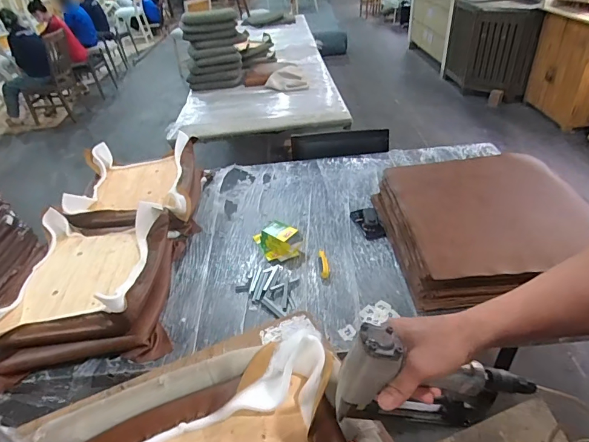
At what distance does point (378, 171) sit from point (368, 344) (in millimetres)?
1342

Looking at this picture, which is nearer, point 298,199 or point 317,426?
point 317,426

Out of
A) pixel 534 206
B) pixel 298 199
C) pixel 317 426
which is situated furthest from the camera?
pixel 298 199

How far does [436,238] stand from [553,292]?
2.590 ft

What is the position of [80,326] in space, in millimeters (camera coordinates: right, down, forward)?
(-578, 285, 1050)

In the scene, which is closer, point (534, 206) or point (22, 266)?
point (534, 206)

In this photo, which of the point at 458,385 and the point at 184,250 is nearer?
the point at 458,385

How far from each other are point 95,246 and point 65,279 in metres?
0.154

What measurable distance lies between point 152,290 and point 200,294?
0.469ft

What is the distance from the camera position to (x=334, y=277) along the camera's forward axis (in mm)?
1254

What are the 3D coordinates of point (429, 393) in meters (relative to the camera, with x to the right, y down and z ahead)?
(0.161, 0.205, 0.463)

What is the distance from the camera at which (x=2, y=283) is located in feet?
7.362

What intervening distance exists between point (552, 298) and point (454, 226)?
2.790 feet

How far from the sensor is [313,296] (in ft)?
3.928

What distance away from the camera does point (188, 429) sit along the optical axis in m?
0.547

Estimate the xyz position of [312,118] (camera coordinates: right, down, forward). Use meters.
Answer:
(0.117, -0.676, 2.580)

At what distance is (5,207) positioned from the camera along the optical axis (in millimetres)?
2336

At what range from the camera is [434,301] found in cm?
112.2

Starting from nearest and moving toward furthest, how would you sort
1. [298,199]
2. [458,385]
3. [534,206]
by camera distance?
[458,385] → [534,206] → [298,199]

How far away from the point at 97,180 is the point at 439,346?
1576mm

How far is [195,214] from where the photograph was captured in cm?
161.3

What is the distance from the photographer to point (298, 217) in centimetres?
150.9

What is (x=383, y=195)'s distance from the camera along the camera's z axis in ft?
4.942
